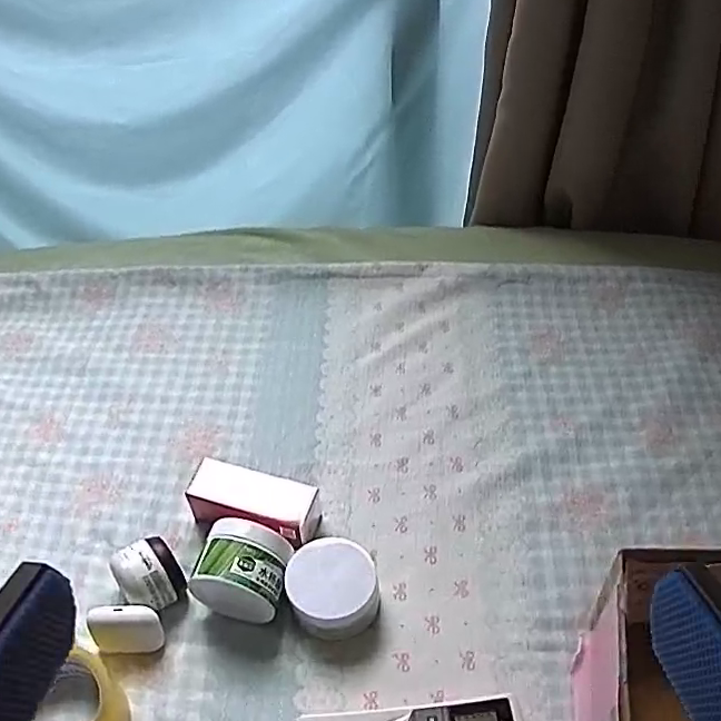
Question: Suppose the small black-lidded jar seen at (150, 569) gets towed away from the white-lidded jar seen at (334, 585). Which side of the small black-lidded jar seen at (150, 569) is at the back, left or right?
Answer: Right

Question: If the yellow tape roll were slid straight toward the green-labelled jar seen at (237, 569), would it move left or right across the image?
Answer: Right

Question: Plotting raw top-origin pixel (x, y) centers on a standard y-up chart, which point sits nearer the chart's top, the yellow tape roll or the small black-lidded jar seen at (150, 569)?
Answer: The yellow tape roll

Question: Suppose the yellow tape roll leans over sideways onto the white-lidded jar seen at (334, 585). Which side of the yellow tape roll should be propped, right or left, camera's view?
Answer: Right

